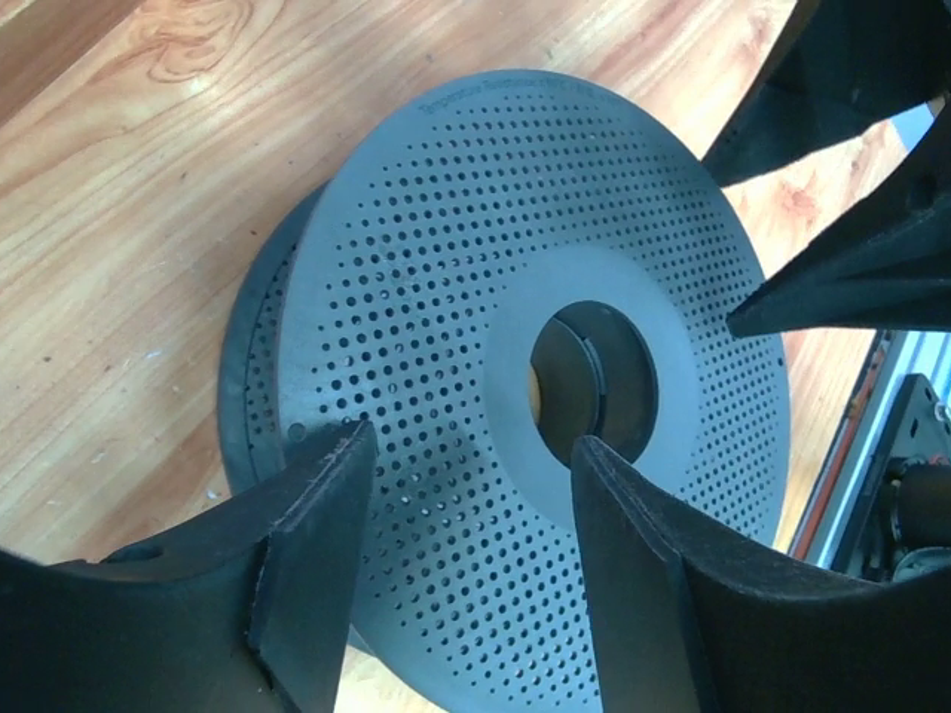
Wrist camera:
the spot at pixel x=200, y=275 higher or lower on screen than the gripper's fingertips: Higher.
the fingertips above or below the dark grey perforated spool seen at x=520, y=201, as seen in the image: Below.
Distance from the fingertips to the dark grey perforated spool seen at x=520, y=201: 0.079m.
